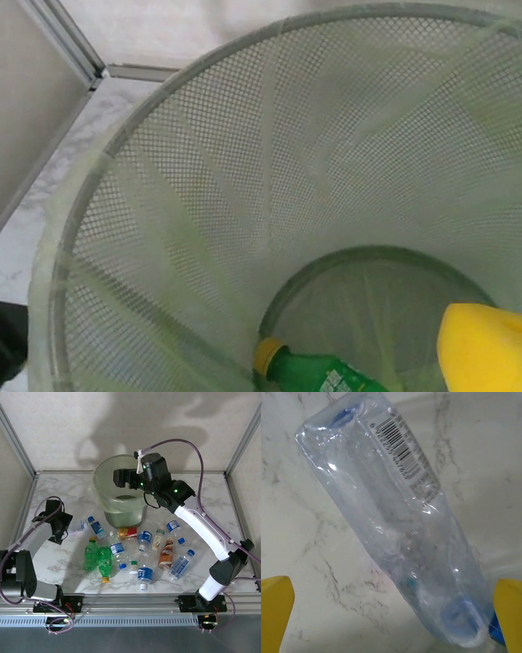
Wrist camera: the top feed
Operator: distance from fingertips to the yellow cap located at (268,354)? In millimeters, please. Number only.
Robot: 347
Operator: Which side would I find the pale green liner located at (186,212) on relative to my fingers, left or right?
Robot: left
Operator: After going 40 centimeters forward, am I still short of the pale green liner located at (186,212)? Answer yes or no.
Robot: No
